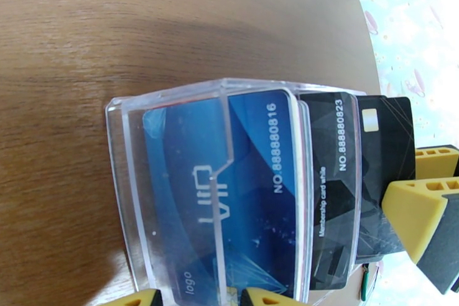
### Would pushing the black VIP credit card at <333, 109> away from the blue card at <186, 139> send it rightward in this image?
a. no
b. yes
b.

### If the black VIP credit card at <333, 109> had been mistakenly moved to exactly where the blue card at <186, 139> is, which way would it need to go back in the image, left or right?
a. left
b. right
b.

